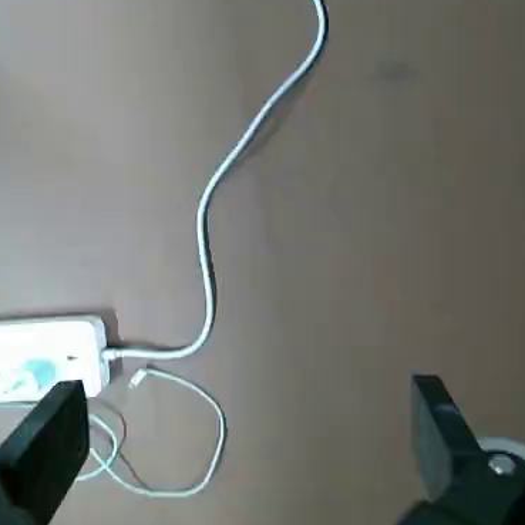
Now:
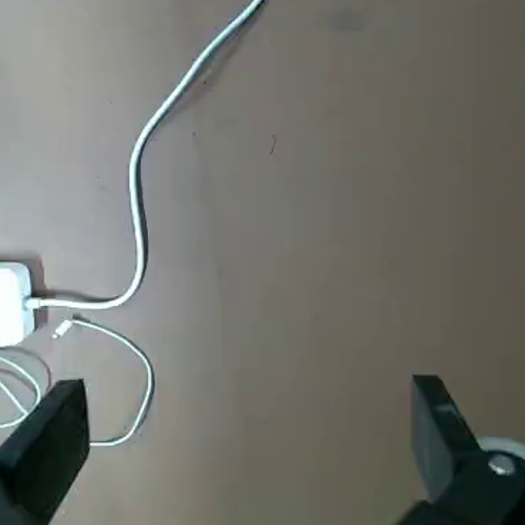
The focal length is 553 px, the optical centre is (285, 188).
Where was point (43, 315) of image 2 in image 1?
[118, 365]
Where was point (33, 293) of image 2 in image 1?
[108, 345]
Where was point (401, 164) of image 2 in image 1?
[457, 203]
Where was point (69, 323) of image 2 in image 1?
[143, 373]
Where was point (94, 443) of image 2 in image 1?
[167, 493]
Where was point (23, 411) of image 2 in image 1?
[100, 461]
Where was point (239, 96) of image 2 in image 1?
[298, 147]
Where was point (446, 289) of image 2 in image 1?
[510, 324]
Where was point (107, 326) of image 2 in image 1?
[180, 375]
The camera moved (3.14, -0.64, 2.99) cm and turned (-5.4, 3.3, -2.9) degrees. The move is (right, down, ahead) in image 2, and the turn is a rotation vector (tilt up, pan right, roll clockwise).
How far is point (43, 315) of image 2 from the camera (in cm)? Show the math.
Match in image 1: (118, 365)
Lens distortion: small
Without the rotation = (118, 365) rotated by (5.4, -3.3, 2.9) degrees = (80, 303)
Shift in x = 80 - 43 = 37 px
Pixels from centre = 80 - 285 = -205 px
Depth = (focal length * move right - pixels from centre * move ahead) / shift = (553 * 3.14 - (-205) * 2.99) / 37 = (1736.42 - (-612.95)) / 37 = 2349.37 / 37 = 63.5 cm
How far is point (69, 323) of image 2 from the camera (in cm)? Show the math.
Match in image 1: (143, 373)
Lens distortion: small
Without the rotation = (143, 373) rotated by (5.4, -3.3, 2.9) degrees = (105, 311)
Shift in x = 105 - 69 = 36 px
Pixels from centre = 105 - 285 = -180 px
Depth = (focal length * move right - pixels from centre * move ahead) / shift = (553 * 3.14 - (-180) * 2.99) / 36 = (1736.42 - (-538.2)) / 36 = 2274.62 / 36 = 63.2 cm
